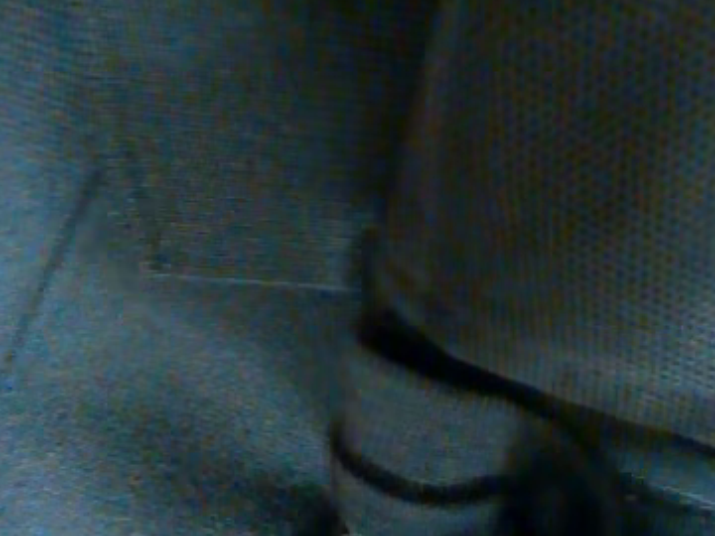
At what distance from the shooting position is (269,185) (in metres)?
0.080

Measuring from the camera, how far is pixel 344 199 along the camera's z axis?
3.15 inches

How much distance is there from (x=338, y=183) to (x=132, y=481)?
0.061m

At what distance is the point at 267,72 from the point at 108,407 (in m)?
0.059

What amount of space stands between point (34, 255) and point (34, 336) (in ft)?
0.044

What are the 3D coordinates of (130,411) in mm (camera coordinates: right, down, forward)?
(-35, 22, 102)

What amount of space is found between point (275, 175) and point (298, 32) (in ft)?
0.054

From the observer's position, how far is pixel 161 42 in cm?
7.5

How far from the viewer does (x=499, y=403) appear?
0.246 feet

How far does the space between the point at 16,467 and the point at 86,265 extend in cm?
3.8

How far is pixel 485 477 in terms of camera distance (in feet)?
0.265

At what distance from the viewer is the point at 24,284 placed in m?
0.097

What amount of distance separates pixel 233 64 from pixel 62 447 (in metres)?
0.067

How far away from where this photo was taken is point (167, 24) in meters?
0.074

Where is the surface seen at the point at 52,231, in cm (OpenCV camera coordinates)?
(-4.1, -0.5, 9.2)

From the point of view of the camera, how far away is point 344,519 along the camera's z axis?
86 mm

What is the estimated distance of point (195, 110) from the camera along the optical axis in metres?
0.078

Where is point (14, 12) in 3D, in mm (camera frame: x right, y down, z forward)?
(-39, -29, 79)
